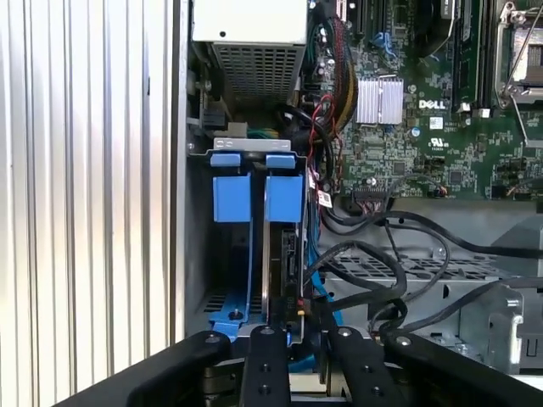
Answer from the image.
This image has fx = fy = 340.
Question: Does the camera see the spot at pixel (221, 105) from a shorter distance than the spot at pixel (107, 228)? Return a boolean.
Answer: true

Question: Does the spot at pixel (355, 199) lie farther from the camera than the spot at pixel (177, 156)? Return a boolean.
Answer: true

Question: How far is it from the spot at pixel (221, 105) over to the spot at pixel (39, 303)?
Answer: 28.7 cm

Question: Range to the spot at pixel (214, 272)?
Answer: 29.8 cm

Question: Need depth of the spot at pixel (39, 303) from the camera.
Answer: 34.1 cm

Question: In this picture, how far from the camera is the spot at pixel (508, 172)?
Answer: 33.5 cm

